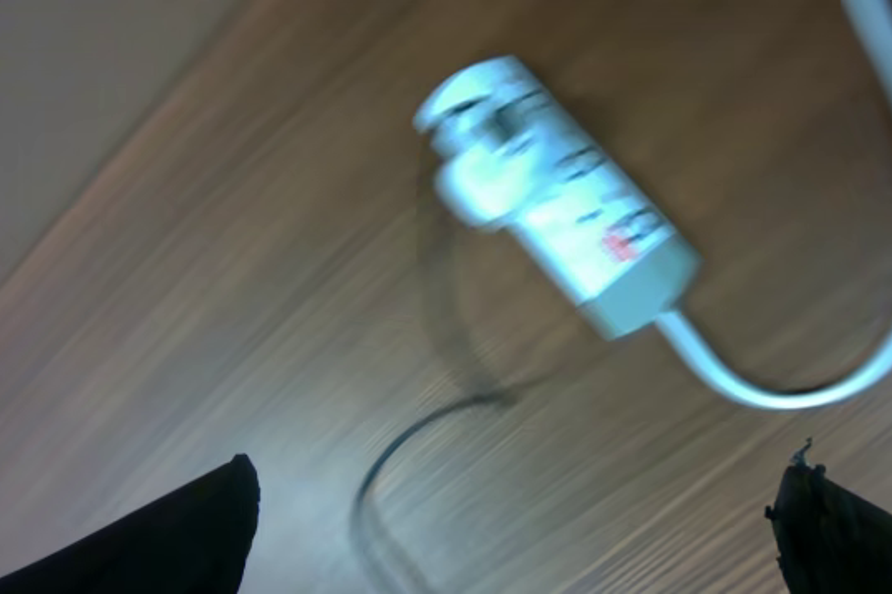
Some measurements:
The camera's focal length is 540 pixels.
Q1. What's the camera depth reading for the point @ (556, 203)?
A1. Roughly 33.7 centimeters

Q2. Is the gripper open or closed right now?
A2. It is open.

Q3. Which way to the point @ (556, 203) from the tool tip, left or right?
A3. Right

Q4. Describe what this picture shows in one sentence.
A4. A blurry view of a white block-shaped device with a white cord, lying on a brown wood-grain surface near a thin dark cable, with two dark gripper fingers at the lower corners.

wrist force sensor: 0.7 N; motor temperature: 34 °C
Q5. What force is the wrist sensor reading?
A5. 0.7 N

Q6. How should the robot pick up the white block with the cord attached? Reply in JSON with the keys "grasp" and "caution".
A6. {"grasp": "close the fingers across the narrow width of the white body", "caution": "avoid pulling on the cords"}

